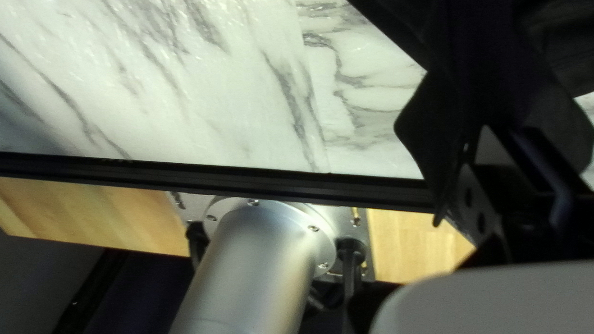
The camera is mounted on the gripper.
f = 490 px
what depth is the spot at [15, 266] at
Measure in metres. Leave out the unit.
0.683
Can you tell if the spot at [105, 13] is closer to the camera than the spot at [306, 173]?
Yes.
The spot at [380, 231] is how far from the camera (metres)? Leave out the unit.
0.420
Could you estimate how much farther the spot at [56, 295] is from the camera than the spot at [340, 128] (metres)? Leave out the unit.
0.421
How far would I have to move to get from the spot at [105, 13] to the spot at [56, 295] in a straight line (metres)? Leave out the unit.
0.585
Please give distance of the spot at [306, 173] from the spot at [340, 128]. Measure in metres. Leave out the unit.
0.060
